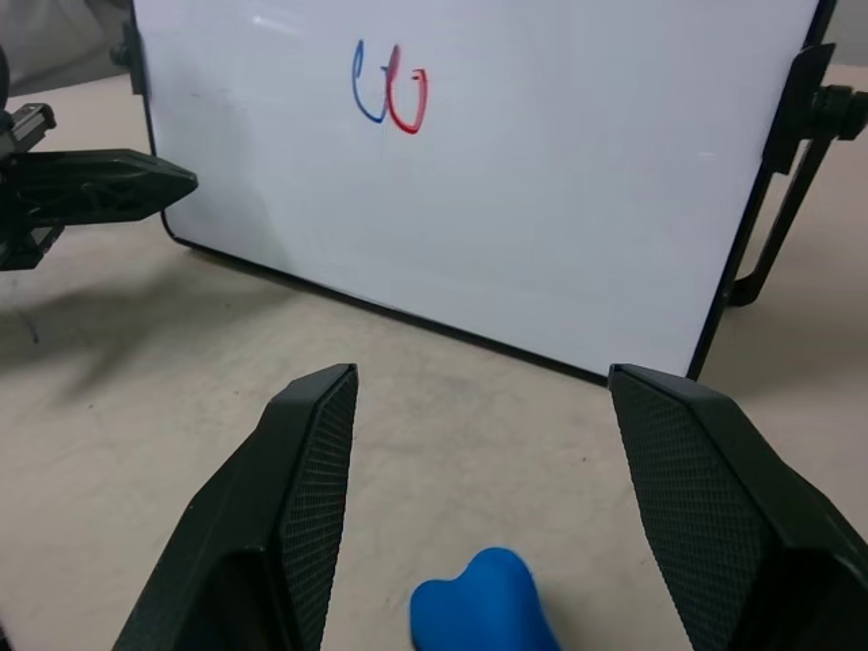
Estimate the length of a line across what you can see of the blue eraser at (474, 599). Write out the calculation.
Physical span ≈ 3.5 cm
Endpoints: (411, 599), (539, 599)
Span in the image = 539 - 411 = 128 px
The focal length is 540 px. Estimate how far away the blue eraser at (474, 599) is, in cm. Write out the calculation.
Distance = focal length * physical span / span in the image = 540 * 3.5 / 128 = 14.8 cm
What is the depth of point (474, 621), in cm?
13.6
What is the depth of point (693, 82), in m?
0.16
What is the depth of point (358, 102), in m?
0.22
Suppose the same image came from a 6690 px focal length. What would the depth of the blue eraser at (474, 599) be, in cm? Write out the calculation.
Distance = focal length * physical span / span in the image = 6690 * 3.5 / 128 = 182.9 cm
